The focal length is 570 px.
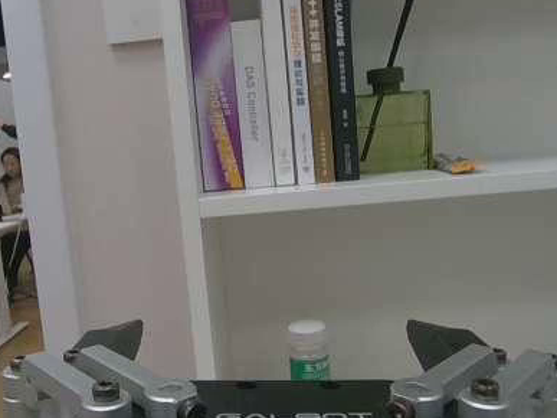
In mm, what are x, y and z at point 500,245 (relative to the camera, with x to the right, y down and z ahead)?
(304, 50, 794)

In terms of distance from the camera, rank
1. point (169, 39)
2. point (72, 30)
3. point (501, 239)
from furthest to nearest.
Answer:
point (501, 239) → point (72, 30) → point (169, 39)

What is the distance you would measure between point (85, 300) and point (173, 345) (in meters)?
0.140

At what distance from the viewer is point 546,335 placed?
0.814 m

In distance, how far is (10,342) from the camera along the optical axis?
3.476 metres

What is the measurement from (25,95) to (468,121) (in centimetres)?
59.7

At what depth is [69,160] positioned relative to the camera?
764 mm

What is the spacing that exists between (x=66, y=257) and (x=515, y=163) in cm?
58.2

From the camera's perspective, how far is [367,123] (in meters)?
0.641

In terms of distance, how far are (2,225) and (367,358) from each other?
340.8 centimetres

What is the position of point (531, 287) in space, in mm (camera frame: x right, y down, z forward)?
(350, 109, 804)

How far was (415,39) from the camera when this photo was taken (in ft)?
2.474

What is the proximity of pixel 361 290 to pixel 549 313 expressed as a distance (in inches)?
10.41

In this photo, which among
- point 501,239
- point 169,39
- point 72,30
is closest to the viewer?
point 169,39

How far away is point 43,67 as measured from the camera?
0.736 metres

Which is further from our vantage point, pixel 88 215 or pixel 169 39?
pixel 88 215

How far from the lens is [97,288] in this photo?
78.9 cm

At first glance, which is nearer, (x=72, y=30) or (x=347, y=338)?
(x=72, y=30)

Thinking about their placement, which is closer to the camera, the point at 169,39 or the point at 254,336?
the point at 169,39

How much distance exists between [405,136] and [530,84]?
24.7 cm

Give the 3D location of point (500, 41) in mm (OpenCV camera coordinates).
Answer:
(292, -222, 759)

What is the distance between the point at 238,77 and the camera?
1.875 feet

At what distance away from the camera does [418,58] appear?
2.486 feet
